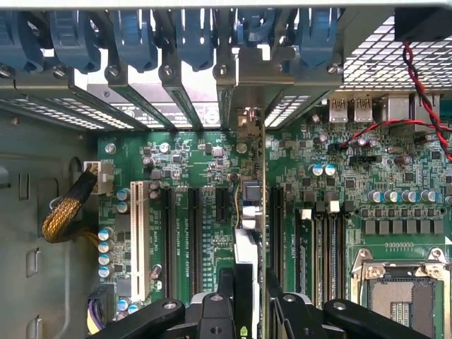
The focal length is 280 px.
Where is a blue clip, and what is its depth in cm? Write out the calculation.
Location: (134, 36)
Edges: (117, 44), (153, 37)
Size in the image = √((153 − 117)² + (44 − 37)²) = 37 px
Actual size ≈ 1.2 cm
Depth = focal length × actual size ÷ size in the image = 280 × 1.2 ÷ 37 = 9.1 cm
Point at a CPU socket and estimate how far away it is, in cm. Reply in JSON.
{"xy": [399, 296], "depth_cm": 21.0}
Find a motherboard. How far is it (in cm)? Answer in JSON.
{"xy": [183, 152], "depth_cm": 21.3}
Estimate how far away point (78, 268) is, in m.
0.20
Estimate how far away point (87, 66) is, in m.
0.10
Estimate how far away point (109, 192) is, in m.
0.21
